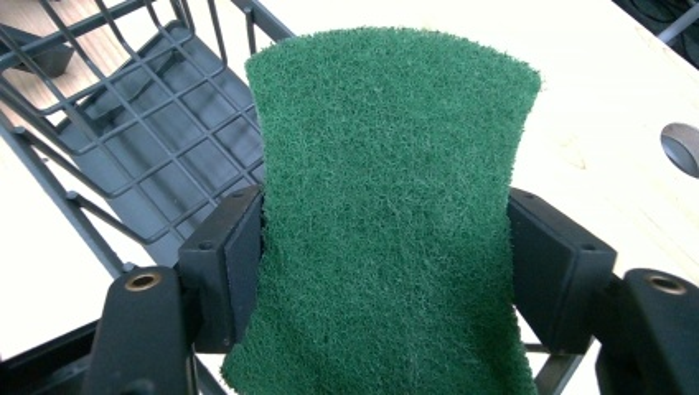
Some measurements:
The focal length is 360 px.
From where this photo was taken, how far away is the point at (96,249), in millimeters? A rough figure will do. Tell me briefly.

About 91 millimeters from the camera.

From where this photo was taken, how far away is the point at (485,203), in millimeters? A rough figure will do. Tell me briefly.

About 83 millimeters from the camera.

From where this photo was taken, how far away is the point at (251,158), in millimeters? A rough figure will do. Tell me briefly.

About 188 millimeters from the camera.

